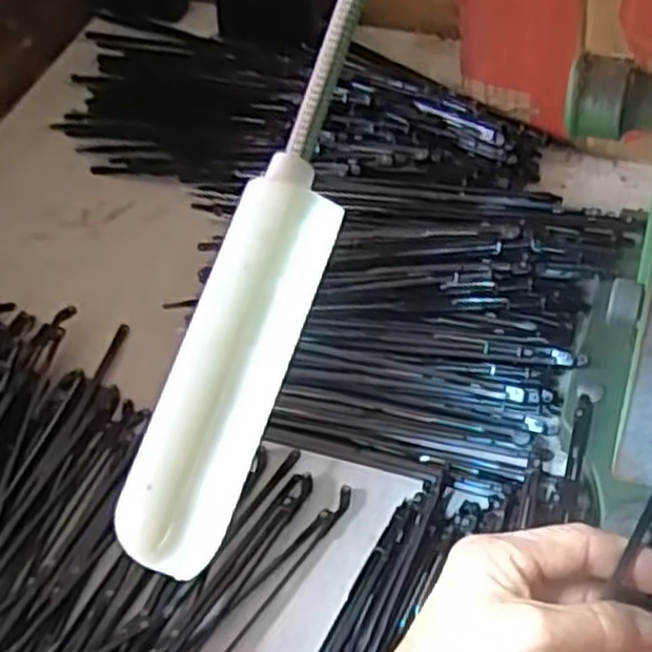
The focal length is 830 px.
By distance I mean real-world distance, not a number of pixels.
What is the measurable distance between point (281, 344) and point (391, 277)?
26.9 cm

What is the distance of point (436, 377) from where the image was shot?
41.1 cm

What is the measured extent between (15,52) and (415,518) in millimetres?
448

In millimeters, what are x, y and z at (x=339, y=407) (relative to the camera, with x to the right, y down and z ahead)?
(8, 41, 419)

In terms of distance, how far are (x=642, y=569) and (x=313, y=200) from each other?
18.6 centimetres

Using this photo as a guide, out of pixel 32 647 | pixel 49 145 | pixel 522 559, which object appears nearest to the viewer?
pixel 522 559

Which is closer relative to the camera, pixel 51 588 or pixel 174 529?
pixel 174 529

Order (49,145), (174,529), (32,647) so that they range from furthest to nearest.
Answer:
(49,145), (32,647), (174,529)

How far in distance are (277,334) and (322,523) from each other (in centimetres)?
23.2

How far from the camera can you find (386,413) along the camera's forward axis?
414 mm

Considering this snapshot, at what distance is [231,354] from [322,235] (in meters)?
0.032

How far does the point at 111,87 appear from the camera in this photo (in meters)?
0.623

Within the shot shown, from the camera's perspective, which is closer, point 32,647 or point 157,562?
point 157,562

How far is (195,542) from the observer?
0.166 meters

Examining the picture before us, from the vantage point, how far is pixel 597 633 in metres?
0.246

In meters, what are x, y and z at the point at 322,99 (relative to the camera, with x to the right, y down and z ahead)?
(0.000, -0.049, 0.191)

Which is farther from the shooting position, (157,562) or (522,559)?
(522,559)

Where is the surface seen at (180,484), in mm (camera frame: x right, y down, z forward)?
(-27, 31, 164)

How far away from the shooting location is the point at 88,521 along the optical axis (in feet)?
1.341

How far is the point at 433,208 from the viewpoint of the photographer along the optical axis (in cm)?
45.6

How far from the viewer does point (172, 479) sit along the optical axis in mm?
164

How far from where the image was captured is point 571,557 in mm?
277

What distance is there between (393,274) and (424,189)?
59 millimetres
